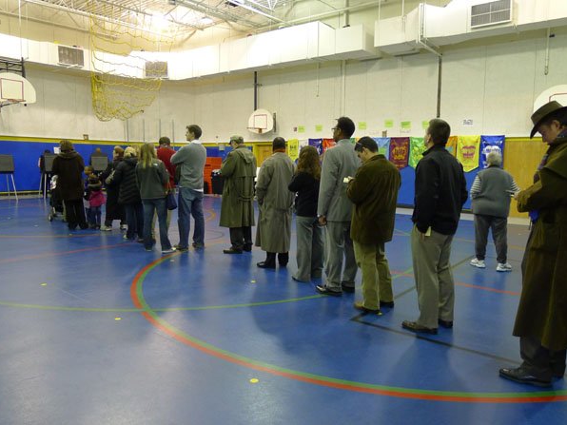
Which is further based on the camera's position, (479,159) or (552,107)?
(479,159)

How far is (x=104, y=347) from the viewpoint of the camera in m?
3.16

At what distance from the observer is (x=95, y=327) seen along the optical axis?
3533 mm

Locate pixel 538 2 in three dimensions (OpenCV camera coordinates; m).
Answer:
(5.54, -4.56, 9.05)

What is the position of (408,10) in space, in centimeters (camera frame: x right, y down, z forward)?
(356, -573, 1198)

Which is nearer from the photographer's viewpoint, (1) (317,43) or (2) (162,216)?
(2) (162,216)

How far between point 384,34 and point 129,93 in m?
10.4

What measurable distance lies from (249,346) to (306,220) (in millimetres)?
1898

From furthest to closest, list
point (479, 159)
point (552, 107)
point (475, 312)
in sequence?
point (479, 159)
point (475, 312)
point (552, 107)

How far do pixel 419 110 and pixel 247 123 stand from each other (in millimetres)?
6953

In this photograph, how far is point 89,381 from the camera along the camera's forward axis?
2674mm

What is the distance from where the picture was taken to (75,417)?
230 centimetres

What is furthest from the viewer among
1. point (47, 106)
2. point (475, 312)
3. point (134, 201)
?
point (47, 106)

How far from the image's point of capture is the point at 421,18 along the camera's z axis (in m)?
10.4

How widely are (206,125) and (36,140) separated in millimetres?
6213

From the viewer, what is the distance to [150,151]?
6.07 meters

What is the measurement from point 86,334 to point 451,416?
271 centimetres

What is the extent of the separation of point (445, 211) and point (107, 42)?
16.6 meters

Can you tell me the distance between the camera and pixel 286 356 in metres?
3.04

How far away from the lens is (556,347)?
7.89 feet

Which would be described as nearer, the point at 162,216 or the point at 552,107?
the point at 552,107

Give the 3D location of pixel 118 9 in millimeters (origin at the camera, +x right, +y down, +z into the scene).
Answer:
(-5343, -6571, 13966)

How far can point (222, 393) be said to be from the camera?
8.35 ft
